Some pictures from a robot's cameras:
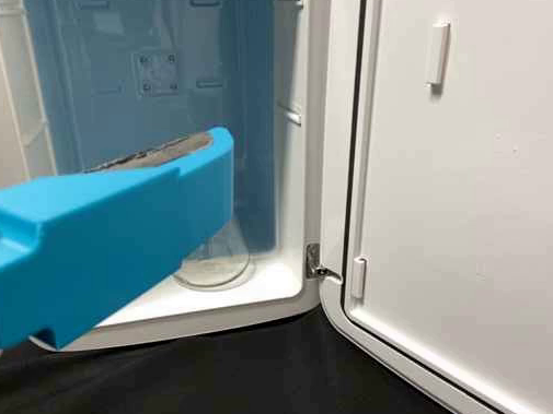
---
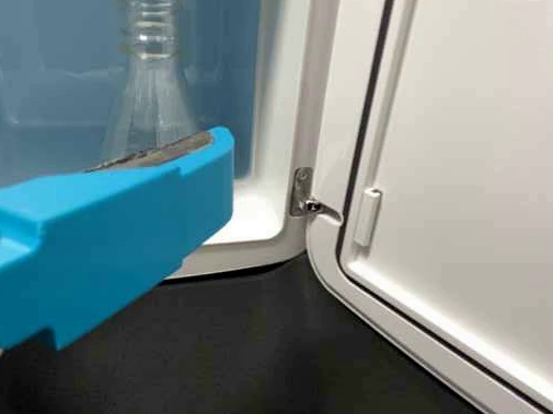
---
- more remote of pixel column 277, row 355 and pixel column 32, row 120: Pixel column 32, row 120
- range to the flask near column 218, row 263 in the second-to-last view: 474 mm
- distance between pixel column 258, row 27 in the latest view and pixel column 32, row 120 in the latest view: 234 mm
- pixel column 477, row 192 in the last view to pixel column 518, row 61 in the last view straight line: 56 mm
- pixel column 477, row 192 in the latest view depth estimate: 217 mm
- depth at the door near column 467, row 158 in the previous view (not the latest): 291 mm
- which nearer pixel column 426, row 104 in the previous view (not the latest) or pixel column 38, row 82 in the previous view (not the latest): Pixel column 426, row 104 in the previous view (not the latest)
